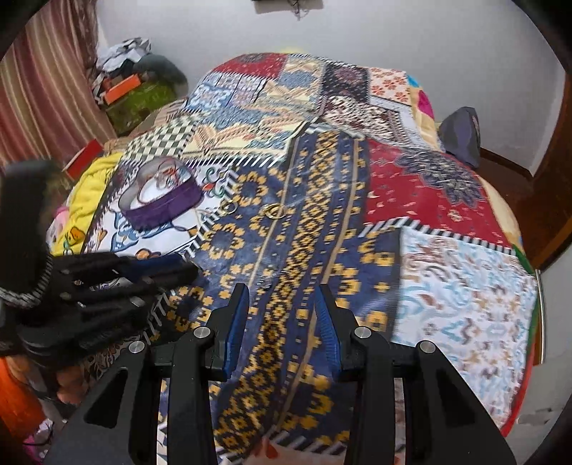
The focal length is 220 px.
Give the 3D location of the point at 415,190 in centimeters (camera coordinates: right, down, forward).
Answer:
(12.0, -4.1, 16.4)

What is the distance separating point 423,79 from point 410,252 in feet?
4.91

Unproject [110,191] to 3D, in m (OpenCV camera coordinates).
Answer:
(-0.301, -0.081, 0.304)

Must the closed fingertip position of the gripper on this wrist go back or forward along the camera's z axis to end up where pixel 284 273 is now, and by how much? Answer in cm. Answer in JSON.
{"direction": "forward", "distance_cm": 5.7}

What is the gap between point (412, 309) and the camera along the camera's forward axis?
0.10 m

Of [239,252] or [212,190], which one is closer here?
[239,252]

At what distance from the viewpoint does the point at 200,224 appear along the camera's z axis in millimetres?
220

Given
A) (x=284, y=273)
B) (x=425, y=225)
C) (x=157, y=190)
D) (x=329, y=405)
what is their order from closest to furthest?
(x=329, y=405)
(x=425, y=225)
(x=284, y=273)
(x=157, y=190)

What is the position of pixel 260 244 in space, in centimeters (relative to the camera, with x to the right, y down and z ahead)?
(-1.7, 0.7, 20.3)

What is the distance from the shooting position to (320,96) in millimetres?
510

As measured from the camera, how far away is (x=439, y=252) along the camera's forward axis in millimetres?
121

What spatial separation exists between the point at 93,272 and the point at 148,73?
5.726ft

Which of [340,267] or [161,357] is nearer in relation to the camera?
[161,357]

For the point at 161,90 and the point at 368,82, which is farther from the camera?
the point at 161,90

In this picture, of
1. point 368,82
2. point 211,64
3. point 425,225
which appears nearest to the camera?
point 425,225

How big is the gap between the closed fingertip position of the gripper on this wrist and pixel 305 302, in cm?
2.3

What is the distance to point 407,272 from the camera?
0.380 feet

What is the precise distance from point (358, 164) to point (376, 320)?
0.575 ft

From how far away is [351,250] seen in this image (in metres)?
0.15

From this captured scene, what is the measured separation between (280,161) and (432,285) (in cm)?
19.7

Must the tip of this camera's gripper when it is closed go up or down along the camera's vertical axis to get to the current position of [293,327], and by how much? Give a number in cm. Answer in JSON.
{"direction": "down", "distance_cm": 2.4}

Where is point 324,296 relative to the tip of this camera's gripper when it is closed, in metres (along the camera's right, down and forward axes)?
(0.021, -0.008, -0.027)

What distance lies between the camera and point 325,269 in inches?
6.10

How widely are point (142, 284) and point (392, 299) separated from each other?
155mm

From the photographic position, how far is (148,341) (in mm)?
146

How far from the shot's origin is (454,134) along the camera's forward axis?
88.4 centimetres

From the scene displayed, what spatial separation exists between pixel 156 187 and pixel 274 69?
0.61 metres
